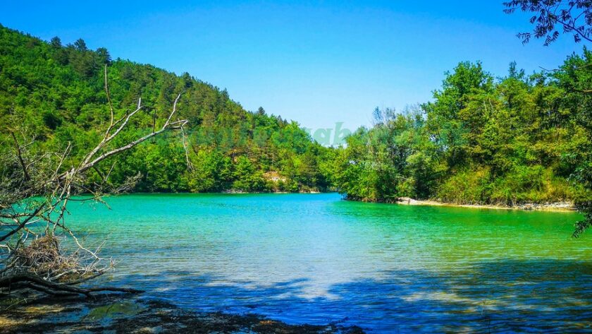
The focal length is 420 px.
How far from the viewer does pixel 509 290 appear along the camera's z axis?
10734 millimetres

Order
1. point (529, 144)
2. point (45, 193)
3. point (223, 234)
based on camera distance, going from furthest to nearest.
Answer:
1. point (529, 144)
2. point (223, 234)
3. point (45, 193)

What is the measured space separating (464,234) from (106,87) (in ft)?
73.8

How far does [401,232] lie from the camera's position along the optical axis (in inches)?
1009

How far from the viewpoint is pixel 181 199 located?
2896 inches

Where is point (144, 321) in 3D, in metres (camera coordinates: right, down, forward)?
(-2.77, 2.83, 7.70)

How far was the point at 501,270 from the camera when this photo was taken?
44.4 feet

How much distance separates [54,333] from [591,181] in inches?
460

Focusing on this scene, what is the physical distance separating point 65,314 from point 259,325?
12.4 feet

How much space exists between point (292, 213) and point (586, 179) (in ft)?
113

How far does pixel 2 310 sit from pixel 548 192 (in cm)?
5039

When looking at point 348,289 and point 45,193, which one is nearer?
point 45,193

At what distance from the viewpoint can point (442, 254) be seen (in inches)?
672

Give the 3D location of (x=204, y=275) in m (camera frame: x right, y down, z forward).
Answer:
(-2.84, 3.35, 12.96)

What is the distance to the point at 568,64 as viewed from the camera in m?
54.2

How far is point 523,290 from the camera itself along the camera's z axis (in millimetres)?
10719

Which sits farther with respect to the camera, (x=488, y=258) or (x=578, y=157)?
(x=488, y=258)

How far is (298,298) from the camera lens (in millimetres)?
10344

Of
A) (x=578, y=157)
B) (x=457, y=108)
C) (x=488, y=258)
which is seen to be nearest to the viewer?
(x=578, y=157)

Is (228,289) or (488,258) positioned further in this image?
(488,258)

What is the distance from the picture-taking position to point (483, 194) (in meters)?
52.7

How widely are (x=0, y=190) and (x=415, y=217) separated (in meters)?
33.0

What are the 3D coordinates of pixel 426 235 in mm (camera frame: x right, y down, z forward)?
(7411, 3897, 23953)
